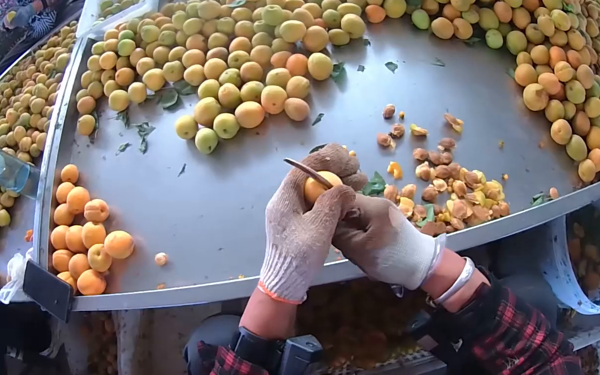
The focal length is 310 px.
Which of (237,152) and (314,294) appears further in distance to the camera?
(314,294)

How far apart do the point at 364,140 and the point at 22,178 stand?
2.497 ft

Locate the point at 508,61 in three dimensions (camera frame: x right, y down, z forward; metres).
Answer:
(0.471, -0.283, 0.523)

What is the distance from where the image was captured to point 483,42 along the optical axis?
0.534 m

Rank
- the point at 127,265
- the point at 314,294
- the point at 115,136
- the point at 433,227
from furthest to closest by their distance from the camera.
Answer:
the point at 314,294, the point at 115,136, the point at 127,265, the point at 433,227

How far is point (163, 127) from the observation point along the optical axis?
57.0 cm

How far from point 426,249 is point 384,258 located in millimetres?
41

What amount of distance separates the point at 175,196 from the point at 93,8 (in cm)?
82.0

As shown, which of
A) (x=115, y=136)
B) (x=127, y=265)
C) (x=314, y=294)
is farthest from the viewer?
(x=314, y=294)

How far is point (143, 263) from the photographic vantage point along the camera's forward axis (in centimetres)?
47.9

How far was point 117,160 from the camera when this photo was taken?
0.570 metres

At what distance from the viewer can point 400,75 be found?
535mm

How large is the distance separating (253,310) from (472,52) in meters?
0.652

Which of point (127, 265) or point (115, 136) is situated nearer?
point (127, 265)

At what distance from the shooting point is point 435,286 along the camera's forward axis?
0.262 meters

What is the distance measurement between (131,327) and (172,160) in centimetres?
56.5

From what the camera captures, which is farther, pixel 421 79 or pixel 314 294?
pixel 314 294

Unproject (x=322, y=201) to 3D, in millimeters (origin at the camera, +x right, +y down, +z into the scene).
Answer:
(20, 12, 266)

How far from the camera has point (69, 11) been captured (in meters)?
0.980

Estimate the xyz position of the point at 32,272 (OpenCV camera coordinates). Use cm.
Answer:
(-54.0, 16.9, 42.6)

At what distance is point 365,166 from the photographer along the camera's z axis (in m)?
0.477

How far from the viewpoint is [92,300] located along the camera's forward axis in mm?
414

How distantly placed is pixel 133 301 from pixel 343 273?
32.9 cm
